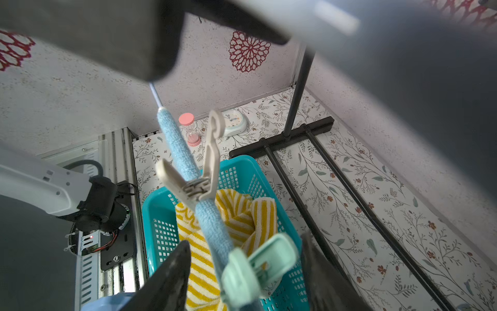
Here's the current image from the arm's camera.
Teleop check — nudging the hand 8.9 centimeters forward, would it still be short of the striped towel seen at (249, 216)?
[A] No
[B] Yes

B

What lateral offset separates the striped towel seen at (249, 216) from the gripper's fingertips (centimeters)?

right by 0.3 centimeters

